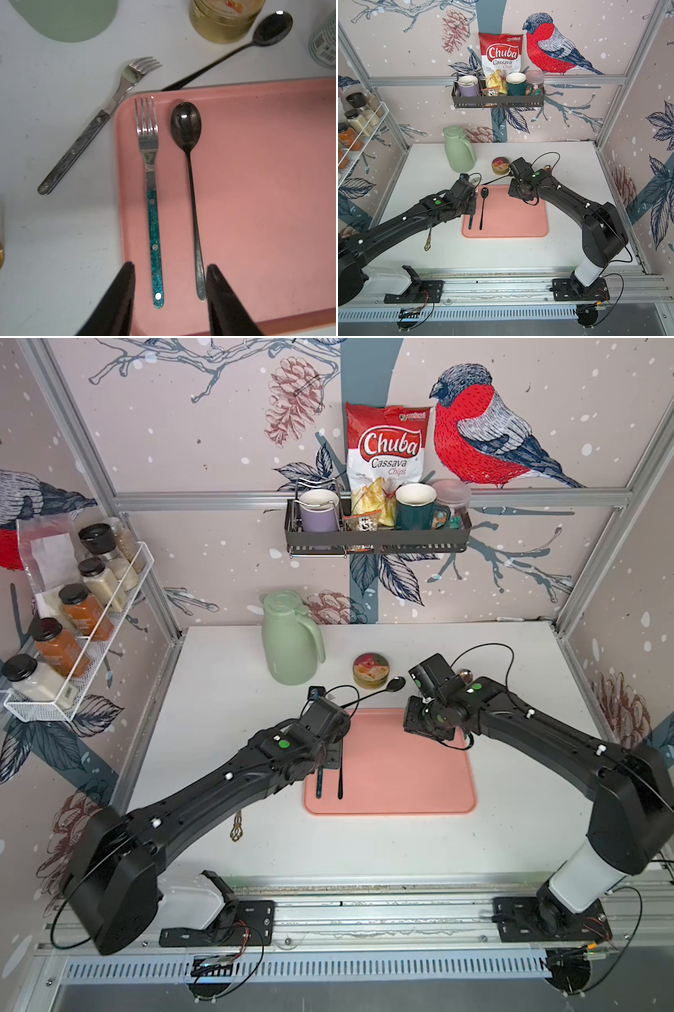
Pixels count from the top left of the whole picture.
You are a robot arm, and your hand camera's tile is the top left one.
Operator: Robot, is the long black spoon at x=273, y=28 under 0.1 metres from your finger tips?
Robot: No
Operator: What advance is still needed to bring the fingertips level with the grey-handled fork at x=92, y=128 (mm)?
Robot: About 156 millimetres
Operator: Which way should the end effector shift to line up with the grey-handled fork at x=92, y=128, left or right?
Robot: Left
